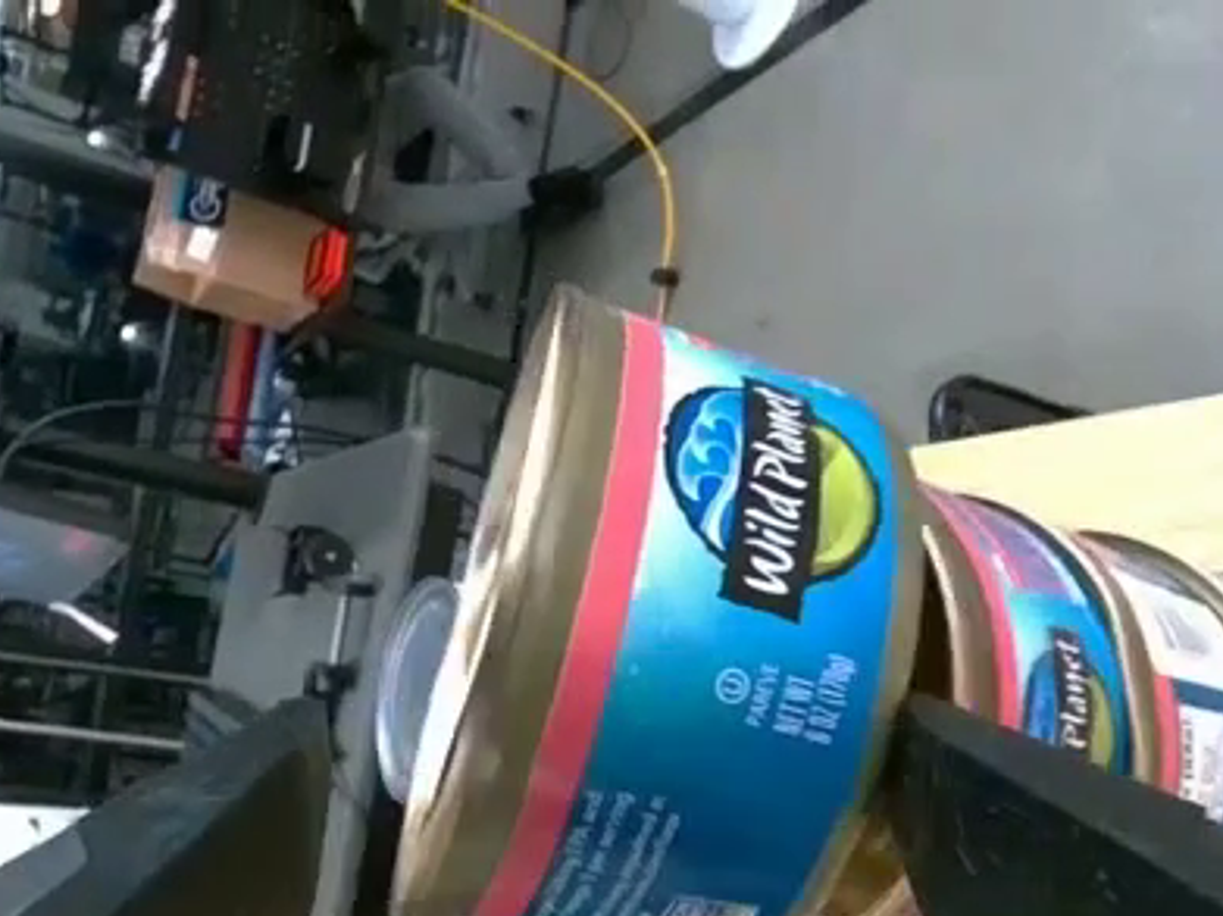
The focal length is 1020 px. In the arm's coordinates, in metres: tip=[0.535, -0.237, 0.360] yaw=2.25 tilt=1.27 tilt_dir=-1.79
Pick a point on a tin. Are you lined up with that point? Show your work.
Tin: at (680, 642)
Where the gripper would land if lowered straight down: (624, 738)
Gap right in the image ≈ 0.016 m
Gap up in the image ≈ 0.004 m
Image right, in the arm's axes = (cos(yaw), sin(yaw)) = (cos(2.25), sin(2.25)) = (-0.628, 0.778)
Image up, in the arm's axes = (-sin(yaw), cos(yaw)) = (-0.778, -0.628)
Move = gap right · image right + gap up · image up = 0.016 · (-0.628, 0.778) + 0.004 · (-0.778, -0.628) = (-0.013, 0.010) m
New position = tip + move = (0.535, -0.237) + (-0.013, 0.010) = (0.522, -0.227) m
Length of the move = √((-0.013)² + 0.010²) = 0.016 m
Lined up (within 0.02 m)? 0.016 < 0.02, so yes
